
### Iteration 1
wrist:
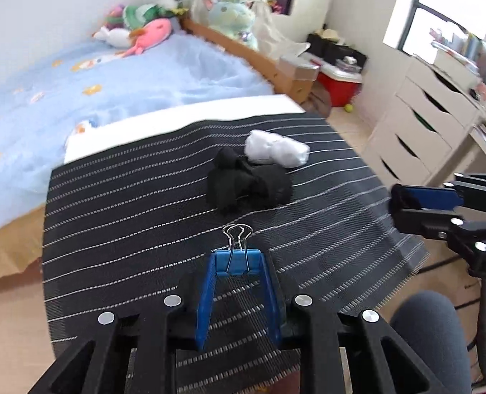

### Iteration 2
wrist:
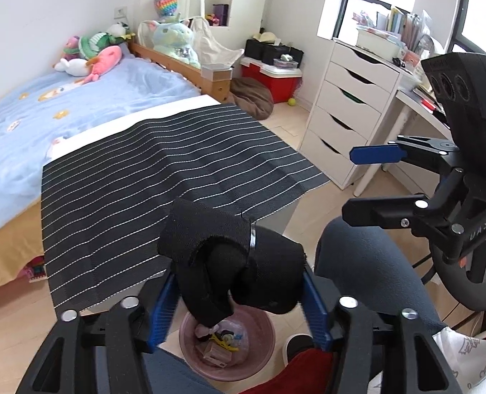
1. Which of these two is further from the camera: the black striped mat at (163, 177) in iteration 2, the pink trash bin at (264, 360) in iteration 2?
The pink trash bin is the more distant one.
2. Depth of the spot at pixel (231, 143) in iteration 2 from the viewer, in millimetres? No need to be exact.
Somewhere near 372 millimeters.
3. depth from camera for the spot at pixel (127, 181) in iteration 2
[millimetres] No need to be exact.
The depth is 287 millimeters.
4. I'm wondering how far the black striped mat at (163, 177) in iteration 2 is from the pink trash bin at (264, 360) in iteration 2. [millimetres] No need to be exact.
I get 422 millimeters.
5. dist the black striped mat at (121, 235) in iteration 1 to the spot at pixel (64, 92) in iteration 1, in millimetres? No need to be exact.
Best guess: 700 millimeters.
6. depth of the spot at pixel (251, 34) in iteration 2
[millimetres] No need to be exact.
I'd estimate 1452 millimeters.
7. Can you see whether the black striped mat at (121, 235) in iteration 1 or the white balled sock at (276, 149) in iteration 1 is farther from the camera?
The white balled sock, I'd say.
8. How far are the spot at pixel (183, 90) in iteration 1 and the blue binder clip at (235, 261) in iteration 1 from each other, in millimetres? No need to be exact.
roughly 414 millimeters
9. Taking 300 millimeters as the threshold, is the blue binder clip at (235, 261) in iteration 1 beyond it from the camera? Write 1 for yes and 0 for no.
0
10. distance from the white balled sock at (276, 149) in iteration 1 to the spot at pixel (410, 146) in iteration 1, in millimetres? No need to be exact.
They're about 840 millimeters apart.
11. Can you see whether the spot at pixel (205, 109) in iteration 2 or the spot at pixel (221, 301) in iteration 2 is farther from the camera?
The spot at pixel (205, 109) in iteration 2, it's more distant.
